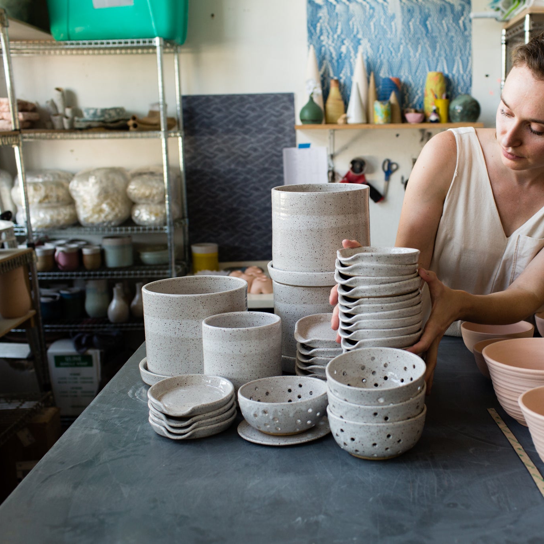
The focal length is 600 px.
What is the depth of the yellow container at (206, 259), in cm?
364.8
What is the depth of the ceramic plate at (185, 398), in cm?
127.7
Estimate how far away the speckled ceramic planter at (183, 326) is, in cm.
138.1
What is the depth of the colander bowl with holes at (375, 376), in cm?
119.4
